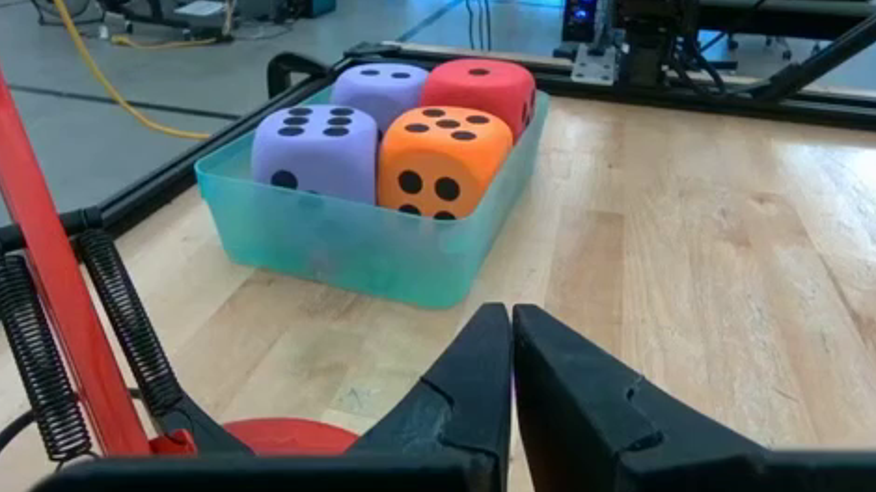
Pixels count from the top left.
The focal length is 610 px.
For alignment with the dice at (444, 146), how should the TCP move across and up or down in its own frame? Left by 16 millimeters, down by 30 millimeters.
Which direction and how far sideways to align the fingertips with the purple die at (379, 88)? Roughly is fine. Left by 68 millimeters.
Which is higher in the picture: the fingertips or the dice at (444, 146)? The dice at (444, 146).
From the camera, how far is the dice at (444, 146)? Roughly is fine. 373 millimeters.
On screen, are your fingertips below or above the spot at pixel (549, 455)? Above.
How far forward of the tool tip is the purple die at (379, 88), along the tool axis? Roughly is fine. 379 millimeters.
